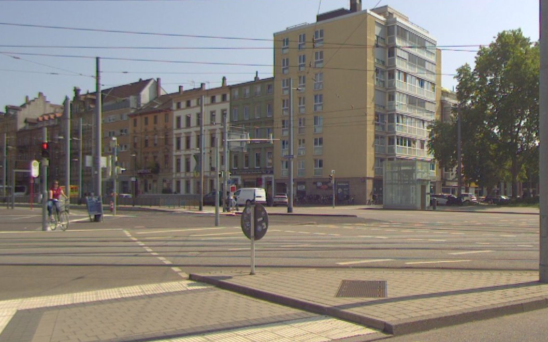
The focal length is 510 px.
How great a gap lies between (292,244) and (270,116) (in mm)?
59484

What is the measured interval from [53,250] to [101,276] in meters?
4.13

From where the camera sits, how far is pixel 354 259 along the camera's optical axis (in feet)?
32.6

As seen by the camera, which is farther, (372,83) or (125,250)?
(372,83)

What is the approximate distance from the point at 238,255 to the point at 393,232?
7.20 meters

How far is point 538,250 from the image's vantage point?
705cm

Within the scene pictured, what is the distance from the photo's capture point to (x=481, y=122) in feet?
183

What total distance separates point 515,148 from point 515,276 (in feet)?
176

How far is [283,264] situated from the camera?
9.49 m

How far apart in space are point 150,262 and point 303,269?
3347 mm

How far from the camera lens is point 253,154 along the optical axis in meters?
74.6

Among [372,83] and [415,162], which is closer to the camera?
[415,162]

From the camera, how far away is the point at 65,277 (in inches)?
344

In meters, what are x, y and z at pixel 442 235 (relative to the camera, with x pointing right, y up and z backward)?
(5.06, -1.87, -14.82)

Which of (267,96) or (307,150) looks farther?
(267,96)

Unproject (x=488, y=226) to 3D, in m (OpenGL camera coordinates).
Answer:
(8.25, -2.06, -18.77)

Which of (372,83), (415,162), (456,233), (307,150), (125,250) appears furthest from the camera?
(307,150)

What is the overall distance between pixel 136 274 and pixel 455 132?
5138cm

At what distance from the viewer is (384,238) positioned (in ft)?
46.7

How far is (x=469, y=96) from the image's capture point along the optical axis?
202 feet

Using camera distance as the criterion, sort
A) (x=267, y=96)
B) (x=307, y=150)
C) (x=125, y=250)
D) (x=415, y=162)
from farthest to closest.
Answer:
(x=267, y=96), (x=307, y=150), (x=415, y=162), (x=125, y=250)

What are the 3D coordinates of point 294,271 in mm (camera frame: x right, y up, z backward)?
(330, -1539, -8082)

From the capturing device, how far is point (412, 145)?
66.9 m
